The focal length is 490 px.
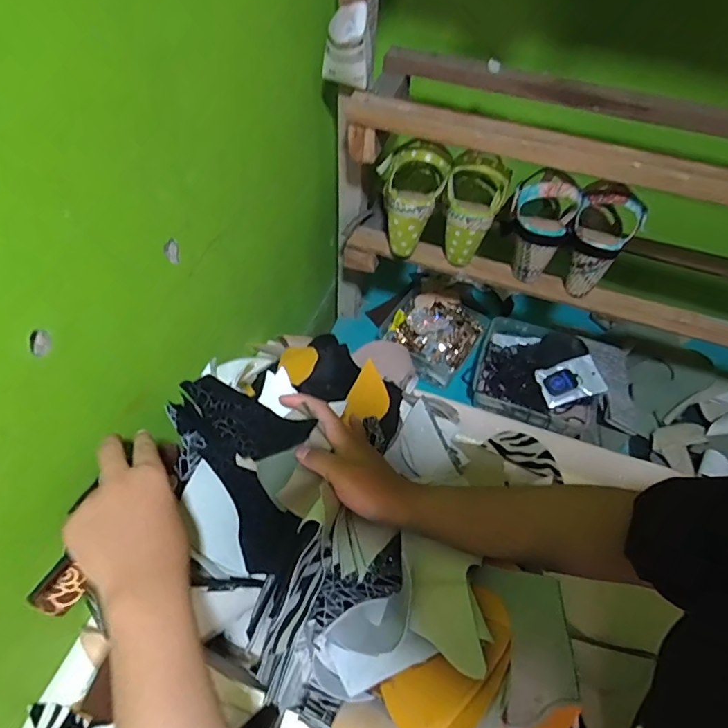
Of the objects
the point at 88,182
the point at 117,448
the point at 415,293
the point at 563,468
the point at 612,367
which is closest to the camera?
the point at 88,182

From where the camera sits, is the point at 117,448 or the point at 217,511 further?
the point at 217,511

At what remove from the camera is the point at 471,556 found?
1.357 feet

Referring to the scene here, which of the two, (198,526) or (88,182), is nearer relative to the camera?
(88,182)

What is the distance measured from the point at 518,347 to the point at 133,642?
2.436ft

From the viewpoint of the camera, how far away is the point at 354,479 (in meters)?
0.390

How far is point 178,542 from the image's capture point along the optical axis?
0.336 metres

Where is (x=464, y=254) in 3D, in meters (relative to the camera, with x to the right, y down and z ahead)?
(0.142, -0.155, 0.687)

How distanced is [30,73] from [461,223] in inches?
18.95

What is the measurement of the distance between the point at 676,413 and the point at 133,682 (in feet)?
2.870

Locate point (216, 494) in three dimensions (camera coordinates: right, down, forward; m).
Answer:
(-0.133, 0.118, 0.439)

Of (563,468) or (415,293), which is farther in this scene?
(415,293)

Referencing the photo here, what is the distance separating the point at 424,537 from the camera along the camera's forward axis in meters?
0.419

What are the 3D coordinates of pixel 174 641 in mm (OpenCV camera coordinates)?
(-115, 168, 294)

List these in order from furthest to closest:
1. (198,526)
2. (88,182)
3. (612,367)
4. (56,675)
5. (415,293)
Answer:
(415,293) > (612,367) > (56,675) > (198,526) > (88,182)

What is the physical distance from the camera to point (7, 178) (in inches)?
11.12

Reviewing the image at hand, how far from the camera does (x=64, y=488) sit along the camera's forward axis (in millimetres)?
415

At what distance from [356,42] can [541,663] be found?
63.5 cm

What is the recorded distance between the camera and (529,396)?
80.8cm

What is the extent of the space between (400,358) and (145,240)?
14.13 inches

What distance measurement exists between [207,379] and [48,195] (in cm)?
18.7

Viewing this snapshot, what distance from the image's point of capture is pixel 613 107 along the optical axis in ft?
2.005

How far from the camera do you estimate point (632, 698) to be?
0.480 metres
